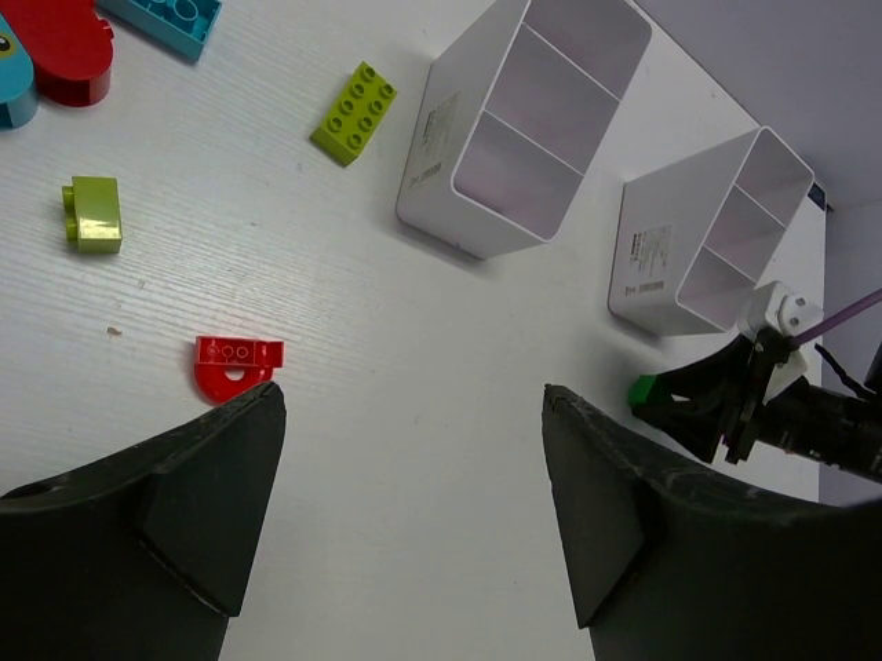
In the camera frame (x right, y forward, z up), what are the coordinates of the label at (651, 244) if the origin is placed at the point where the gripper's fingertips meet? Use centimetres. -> (20.7, 34.4, 10.0)
